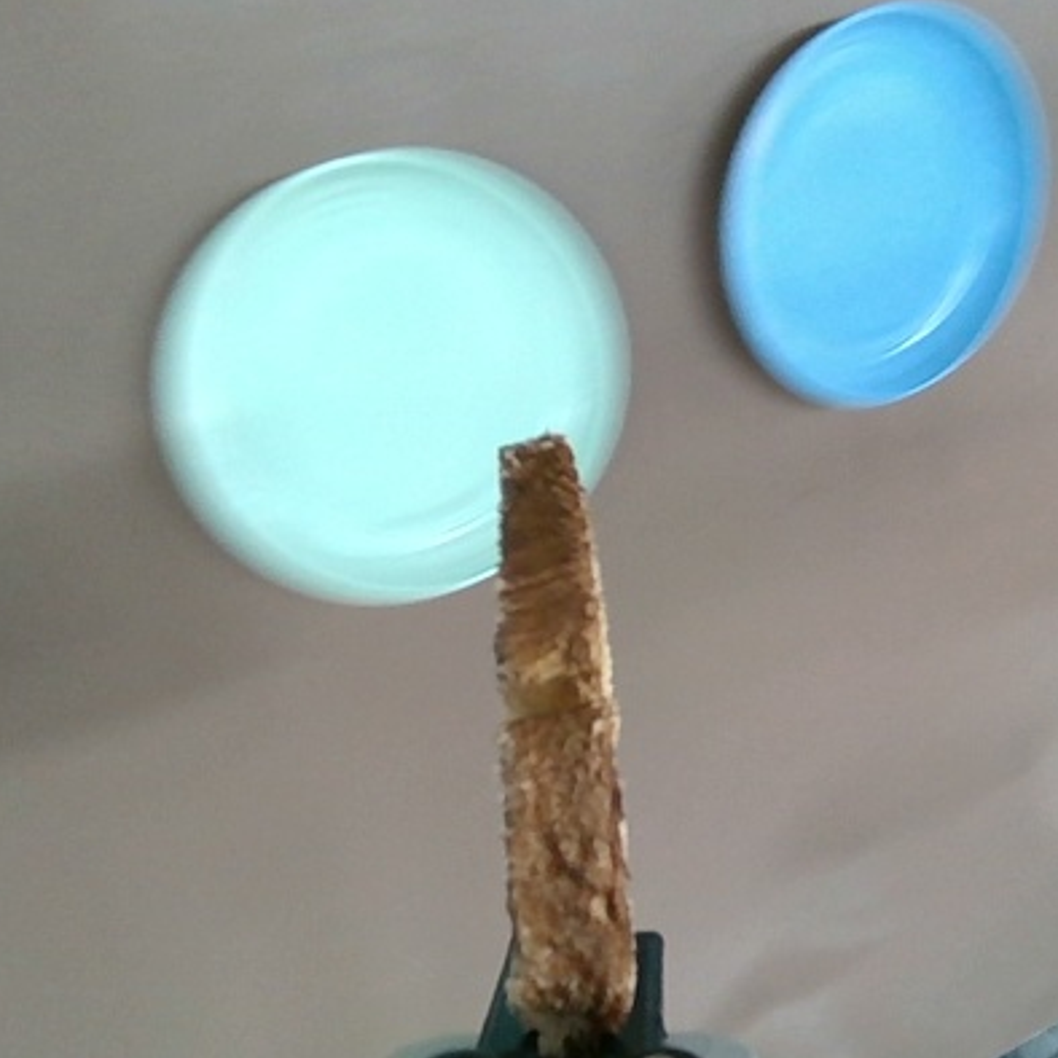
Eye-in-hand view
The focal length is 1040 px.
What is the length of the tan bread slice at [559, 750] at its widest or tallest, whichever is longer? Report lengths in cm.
Around 7.8 centimetres

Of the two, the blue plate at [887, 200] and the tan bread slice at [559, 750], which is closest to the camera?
The tan bread slice

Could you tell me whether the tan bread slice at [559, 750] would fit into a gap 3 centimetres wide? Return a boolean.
True

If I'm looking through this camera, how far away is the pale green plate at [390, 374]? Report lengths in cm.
Around 47.3 centimetres

